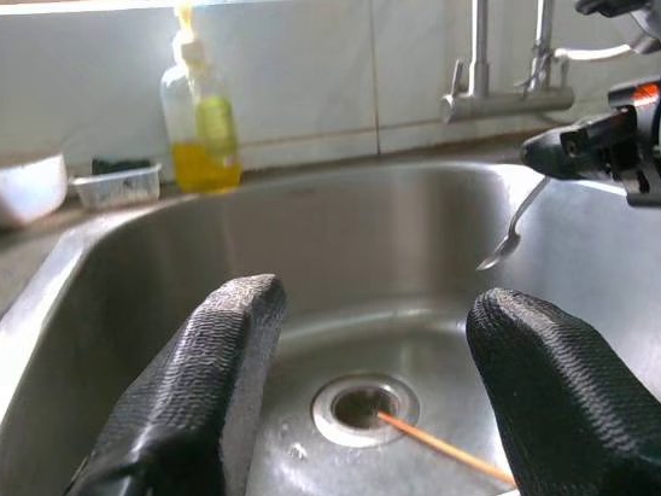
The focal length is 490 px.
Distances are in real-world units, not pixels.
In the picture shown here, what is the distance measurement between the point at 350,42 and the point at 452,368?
387mm

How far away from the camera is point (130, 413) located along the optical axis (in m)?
0.061

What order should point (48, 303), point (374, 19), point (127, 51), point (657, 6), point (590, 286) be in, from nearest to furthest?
point (657, 6)
point (48, 303)
point (590, 286)
point (127, 51)
point (374, 19)

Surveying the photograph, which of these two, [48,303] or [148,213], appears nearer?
[48,303]

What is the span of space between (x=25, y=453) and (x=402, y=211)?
0.450m

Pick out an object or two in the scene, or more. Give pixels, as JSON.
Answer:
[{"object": "steel spoon", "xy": [512, 234]}]

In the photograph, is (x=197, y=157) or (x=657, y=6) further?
(x=197, y=157)

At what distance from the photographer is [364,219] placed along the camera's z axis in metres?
0.573

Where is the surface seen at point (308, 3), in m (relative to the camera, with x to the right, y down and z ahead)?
(-0.025, -0.273, 0.551)

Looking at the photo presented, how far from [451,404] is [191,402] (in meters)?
0.460

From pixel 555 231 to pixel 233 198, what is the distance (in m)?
0.329

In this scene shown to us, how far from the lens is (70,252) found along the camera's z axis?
367 millimetres

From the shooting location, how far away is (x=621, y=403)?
61mm

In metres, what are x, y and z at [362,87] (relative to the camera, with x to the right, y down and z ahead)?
(0.039, -0.193, 0.595)

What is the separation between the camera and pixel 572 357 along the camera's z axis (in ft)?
0.226

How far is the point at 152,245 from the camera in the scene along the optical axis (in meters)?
0.459

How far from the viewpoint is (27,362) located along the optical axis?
225 millimetres

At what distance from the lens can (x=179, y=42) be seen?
479 millimetres
